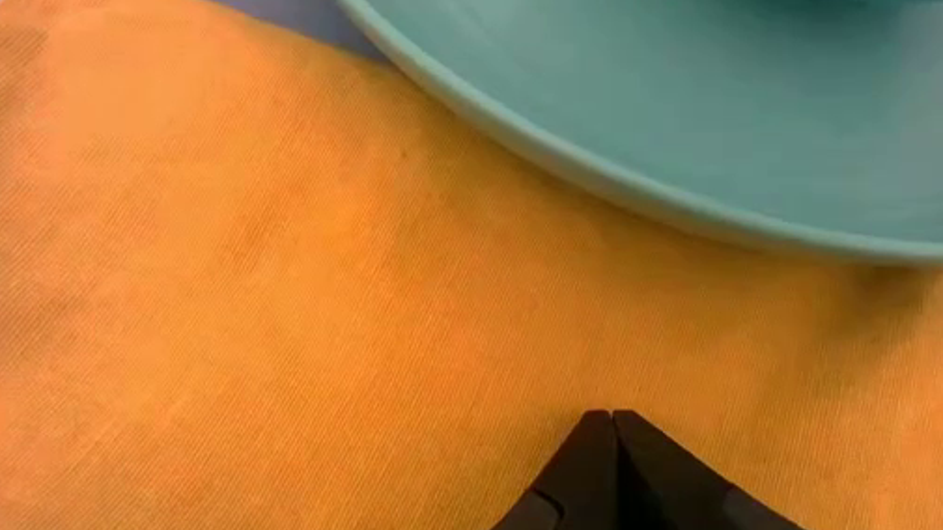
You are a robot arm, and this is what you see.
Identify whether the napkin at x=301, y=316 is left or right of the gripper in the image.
left

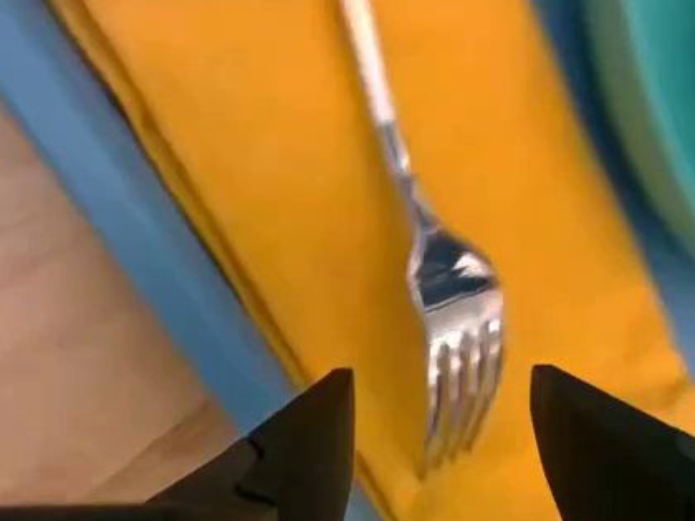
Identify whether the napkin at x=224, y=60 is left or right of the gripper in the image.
left

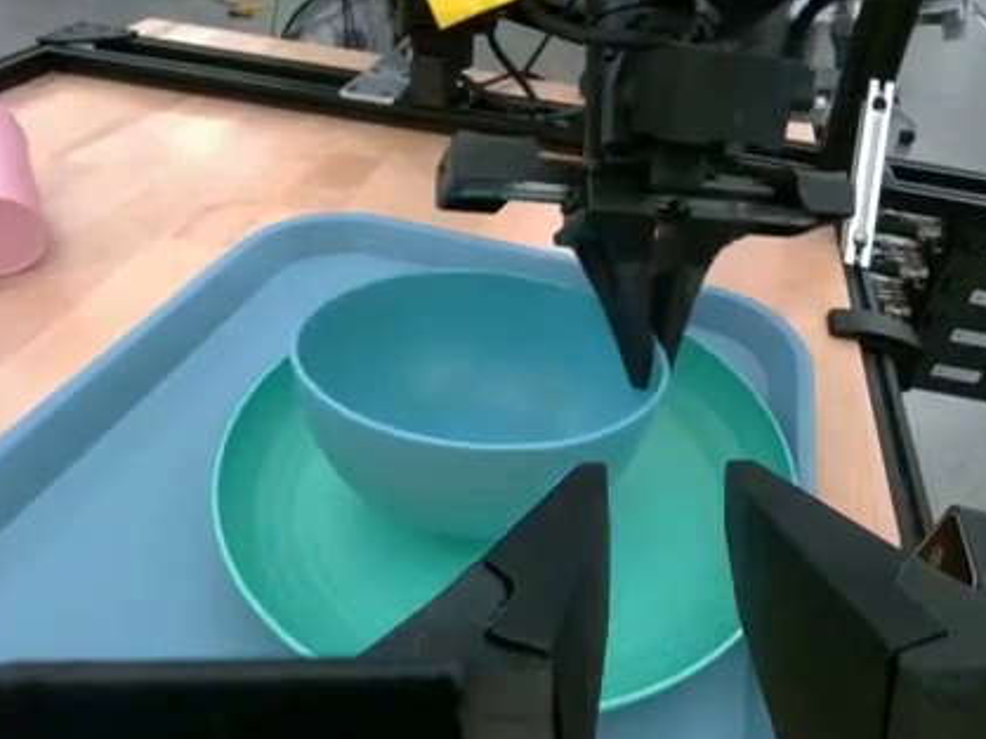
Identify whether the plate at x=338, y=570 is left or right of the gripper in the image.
left

